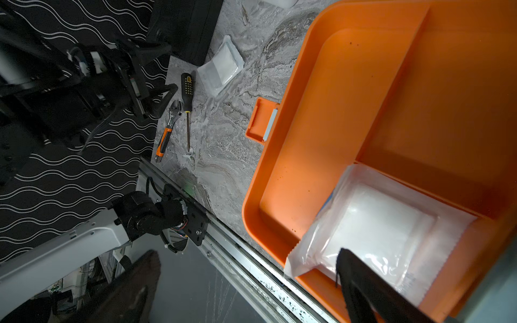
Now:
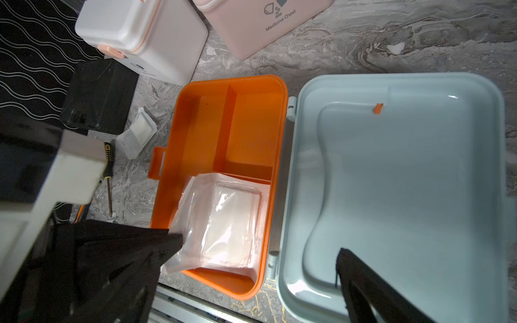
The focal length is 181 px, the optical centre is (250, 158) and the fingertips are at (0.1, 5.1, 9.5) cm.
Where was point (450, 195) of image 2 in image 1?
out of view
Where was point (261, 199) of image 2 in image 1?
[436, 225]
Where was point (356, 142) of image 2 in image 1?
out of view
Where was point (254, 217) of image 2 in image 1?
[413, 246]
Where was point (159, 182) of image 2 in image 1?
[261, 146]
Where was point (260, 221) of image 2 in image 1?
[423, 255]
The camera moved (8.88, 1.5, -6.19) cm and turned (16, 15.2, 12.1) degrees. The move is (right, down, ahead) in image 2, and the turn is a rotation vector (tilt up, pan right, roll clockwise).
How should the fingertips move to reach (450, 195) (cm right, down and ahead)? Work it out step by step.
Same point in image 1: out of view, so can't triangulate
Depth: about 15.3 cm
Right of the camera: about 17.0 cm
Down from the camera: about 3.0 cm
From the fingertips = (right, down, depth) - fingertips = (17.0, 3.0, 15.3) - (0.1, 5.1, 9.5) = (16.9, -2.1, 5.8) cm
If I closed now, would that point be between the fingertips? no
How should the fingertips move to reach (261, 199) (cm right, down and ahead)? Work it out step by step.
Same point in image 1: (436, 225)
Lens distortion: small
With the camera's turn undone = (436, 225) rotated by (-16, -15.2, -12.1) degrees = (383, 234)
Parallax in x = 383 - 261 = 122 px
Pixels from centre = 383 - 250 = 133 px
Depth = (focal length * move right - pixels from centre * move ahead) / parallax = (181 * 8.88 - 133 * (-6.19)) / 122 = (1607.28 - (-823.27)) / 122 = 2430.55 / 122 = 19.9 cm
Right of the camera: about 1.2 cm
Down from the camera: about 4.2 cm
From the fingertips = (right, down, depth) - fingertips = (1.2, 4.2, 19.9) - (0.1, 5.1, 9.5) = (1.1, -0.9, 10.4) cm
If I closed now, would that point be between the fingertips? no
